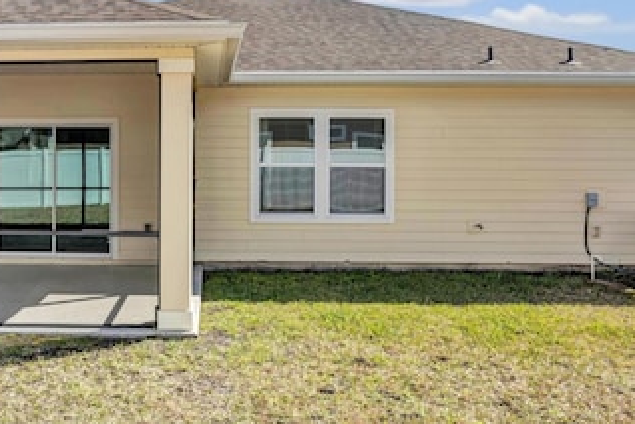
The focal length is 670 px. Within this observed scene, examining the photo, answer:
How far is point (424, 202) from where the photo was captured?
955cm

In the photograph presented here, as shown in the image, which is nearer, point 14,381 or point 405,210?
point 14,381

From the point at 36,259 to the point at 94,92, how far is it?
268 centimetres

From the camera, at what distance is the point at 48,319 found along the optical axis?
643 centimetres

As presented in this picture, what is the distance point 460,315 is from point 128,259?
4.93m

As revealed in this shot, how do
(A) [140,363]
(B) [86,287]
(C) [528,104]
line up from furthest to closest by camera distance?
(C) [528,104], (B) [86,287], (A) [140,363]

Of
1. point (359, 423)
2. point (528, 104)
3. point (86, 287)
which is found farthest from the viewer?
point (528, 104)

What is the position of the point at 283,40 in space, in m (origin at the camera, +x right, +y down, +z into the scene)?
(-0.52, -2.64, 10.21)

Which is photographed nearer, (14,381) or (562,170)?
(14,381)

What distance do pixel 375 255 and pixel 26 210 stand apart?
5.16 meters

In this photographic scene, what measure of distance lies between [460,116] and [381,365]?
16.1 feet

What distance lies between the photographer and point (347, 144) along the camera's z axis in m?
9.33

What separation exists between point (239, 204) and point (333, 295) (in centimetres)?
201

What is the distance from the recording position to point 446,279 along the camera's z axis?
30.0 ft

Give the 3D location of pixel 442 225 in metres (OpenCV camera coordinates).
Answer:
(1.65, 0.16, 9.64)

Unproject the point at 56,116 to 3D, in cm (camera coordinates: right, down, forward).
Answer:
(-385, -140, 936)

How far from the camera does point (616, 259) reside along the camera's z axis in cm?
1002

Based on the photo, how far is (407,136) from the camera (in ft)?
30.9

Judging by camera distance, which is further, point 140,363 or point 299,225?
point 299,225

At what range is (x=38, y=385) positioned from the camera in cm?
469

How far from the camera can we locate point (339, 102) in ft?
30.3

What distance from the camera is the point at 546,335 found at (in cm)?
670

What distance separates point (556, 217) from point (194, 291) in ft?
16.8
